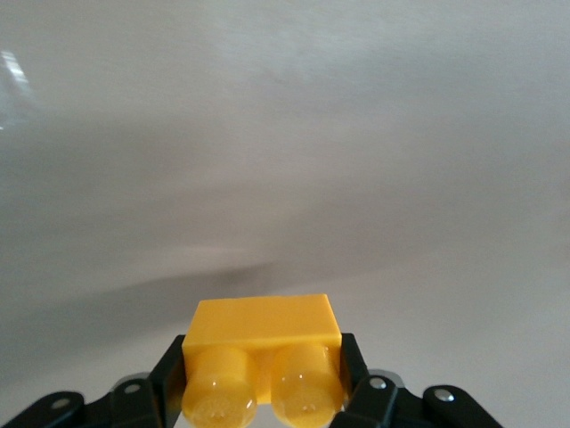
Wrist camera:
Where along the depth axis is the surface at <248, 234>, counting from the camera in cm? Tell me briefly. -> About 22.1 cm from the camera.
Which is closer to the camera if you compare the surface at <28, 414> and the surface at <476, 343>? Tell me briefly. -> Looks like the surface at <28, 414>.
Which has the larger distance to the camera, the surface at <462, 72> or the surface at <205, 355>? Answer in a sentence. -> The more distant is the surface at <462, 72>.
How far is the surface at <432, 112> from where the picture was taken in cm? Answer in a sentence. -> It's 22.9 cm away.
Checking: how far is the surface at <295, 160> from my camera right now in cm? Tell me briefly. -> Estimated at 21.4 cm.
